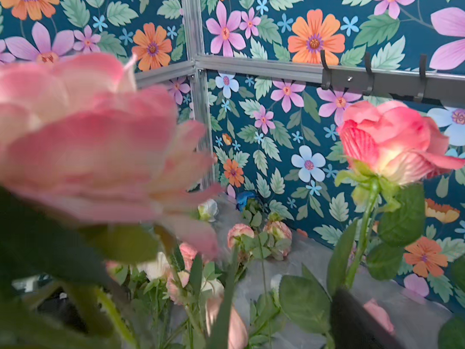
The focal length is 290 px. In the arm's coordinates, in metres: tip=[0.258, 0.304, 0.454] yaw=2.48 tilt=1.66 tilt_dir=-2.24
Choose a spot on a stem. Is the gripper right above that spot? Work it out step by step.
Stem: pixel (374, 186)
Going straight down, the gripper lands at: (204, 306)
Offset right in the image ≈ 0.124 m
Offset up in the image ≈ 0.119 m
Image right, in the arm's axes = (cos(yaw), sin(yaw)) = (cos(2.48), sin(2.48)) = (-0.789, 0.614)
Image up, in the arm's axes = (-sin(yaw), cos(yaw)) = (-0.614, -0.789)
Move = offset right × image right + offset up × image up = 0.124 × (-0.789, 0.614) + 0.119 × (-0.614, -0.789) = (-0.171, -0.018) m
New position = tip + move = (0.258, 0.304) + (-0.171, -0.018) = (0.087, 0.286) m
Length of the move = √((-0.171)² + (-0.018)²) = 0.172 m
Lined up (within 0.02 m)? 0.172 ≥ 0.02, so no
